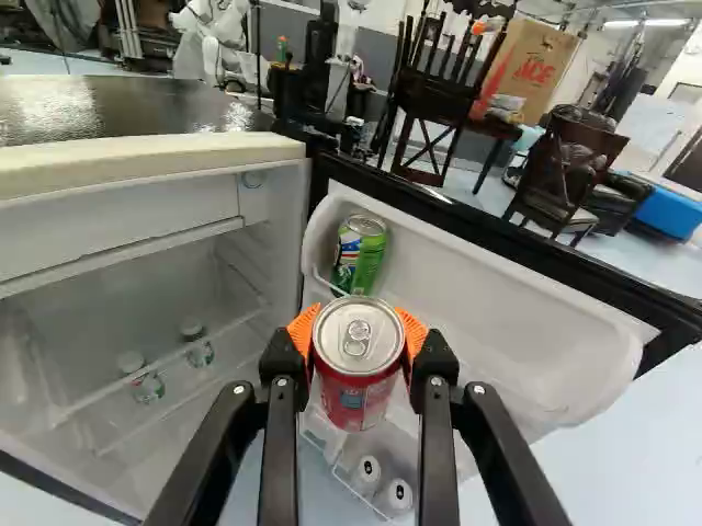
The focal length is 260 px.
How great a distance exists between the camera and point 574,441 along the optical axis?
0.96 meters

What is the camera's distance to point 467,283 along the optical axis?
328 millimetres

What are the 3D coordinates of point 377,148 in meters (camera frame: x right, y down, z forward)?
(0.156, -1.238, 2.577)

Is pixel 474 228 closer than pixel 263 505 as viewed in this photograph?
No

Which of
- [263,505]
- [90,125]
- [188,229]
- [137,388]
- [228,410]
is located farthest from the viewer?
[137,388]

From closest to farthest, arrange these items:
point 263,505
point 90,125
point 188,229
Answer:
point 263,505 < point 90,125 < point 188,229

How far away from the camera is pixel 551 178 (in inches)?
63.11

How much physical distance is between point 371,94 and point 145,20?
3869 millimetres

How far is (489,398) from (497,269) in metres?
0.21

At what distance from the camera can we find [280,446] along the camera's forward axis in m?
0.10

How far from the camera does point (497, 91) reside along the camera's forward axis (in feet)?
6.91

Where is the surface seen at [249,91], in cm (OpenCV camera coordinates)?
(-89.7, -146.0, 207.3)

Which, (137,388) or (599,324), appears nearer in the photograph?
(599,324)

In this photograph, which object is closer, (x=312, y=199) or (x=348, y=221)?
(x=348, y=221)

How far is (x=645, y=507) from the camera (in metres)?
0.82

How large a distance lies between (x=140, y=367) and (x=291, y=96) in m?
2.81

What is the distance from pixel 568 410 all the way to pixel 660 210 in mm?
4090

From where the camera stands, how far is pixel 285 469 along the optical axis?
0.293 ft

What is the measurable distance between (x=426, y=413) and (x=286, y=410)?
0.06m

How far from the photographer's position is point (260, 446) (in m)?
0.75

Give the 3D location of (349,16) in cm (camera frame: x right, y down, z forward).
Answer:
(-7.2, -144.9, 145.0)

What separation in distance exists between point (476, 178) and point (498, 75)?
4.760 feet

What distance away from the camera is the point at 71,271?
0.29 m
